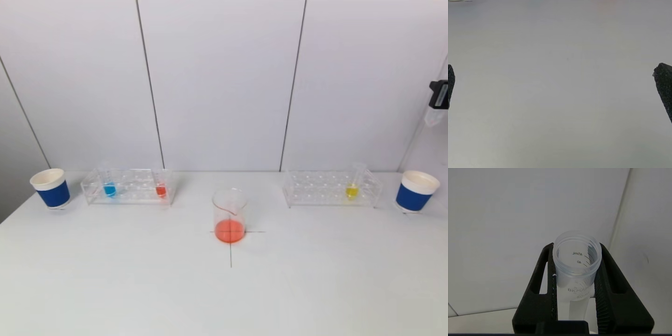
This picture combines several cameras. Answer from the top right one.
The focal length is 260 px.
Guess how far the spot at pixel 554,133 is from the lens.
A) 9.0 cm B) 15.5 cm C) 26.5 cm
C) 26.5 cm
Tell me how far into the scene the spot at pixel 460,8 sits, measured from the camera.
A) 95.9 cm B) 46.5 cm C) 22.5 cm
B) 46.5 cm
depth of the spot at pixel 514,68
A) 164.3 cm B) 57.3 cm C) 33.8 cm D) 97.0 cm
C) 33.8 cm
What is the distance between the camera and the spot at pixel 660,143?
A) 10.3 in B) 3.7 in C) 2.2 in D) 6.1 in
A) 10.3 in
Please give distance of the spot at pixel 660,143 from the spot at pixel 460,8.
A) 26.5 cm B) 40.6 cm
B) 40.6 cm
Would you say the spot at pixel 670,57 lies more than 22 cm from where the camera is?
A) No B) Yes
B) Yes
